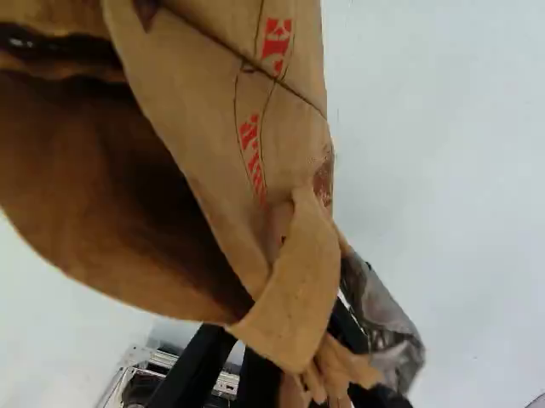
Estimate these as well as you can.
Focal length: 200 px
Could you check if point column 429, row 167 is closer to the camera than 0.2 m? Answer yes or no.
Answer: no
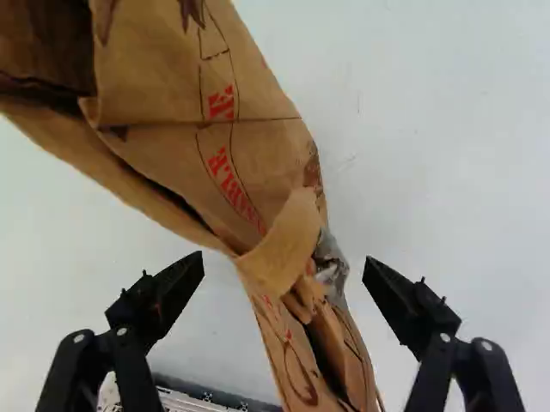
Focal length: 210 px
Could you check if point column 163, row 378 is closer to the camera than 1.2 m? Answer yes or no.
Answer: yes
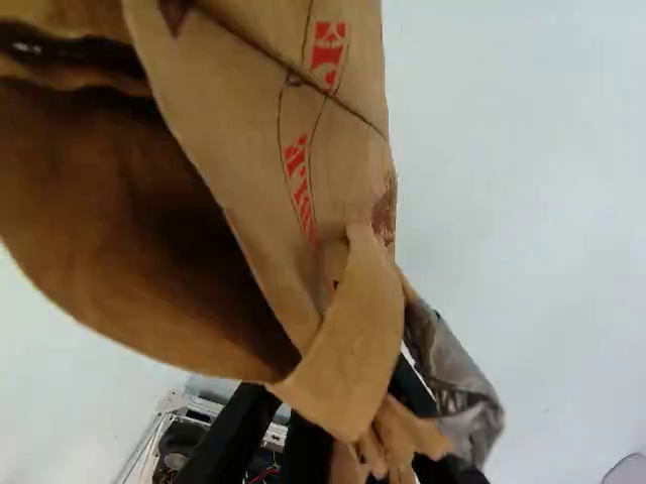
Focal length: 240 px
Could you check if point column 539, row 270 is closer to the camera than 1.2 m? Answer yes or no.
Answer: yes
